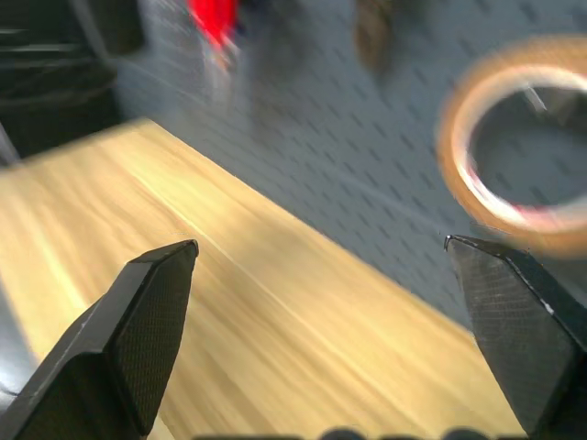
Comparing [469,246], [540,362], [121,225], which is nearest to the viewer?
[540,362]

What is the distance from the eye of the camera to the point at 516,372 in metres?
0.074

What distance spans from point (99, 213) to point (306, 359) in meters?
0.336

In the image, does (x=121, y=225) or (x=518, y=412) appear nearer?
(x=518, y=412)

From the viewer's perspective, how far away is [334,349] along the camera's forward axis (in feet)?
1.046

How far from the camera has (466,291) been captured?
0.095 metres

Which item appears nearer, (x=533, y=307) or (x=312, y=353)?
(x=533, y=307)

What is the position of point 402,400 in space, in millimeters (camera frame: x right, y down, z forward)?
(91, 144, 287)

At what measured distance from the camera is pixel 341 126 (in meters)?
0.337

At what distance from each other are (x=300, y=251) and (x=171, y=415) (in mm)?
196

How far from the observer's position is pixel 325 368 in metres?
0.306

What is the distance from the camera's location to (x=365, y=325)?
33.8 cm

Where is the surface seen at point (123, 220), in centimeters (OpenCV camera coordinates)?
(-21.1, -0.1, 45.9)

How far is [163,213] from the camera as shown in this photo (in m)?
0.464

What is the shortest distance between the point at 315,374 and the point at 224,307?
10.8cm

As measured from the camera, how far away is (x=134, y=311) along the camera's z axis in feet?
0.223

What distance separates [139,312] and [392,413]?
0.271 m

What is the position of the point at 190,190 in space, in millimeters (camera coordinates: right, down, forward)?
(-134, -42, 492)

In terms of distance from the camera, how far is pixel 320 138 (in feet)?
1.211

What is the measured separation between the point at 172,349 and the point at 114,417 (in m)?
0.021

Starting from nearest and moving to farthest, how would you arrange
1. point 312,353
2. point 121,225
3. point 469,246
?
point 469,246 < point 312,353 < point 121,225

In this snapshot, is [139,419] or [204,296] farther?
[204,296]

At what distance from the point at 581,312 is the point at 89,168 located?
61.6 centimetres
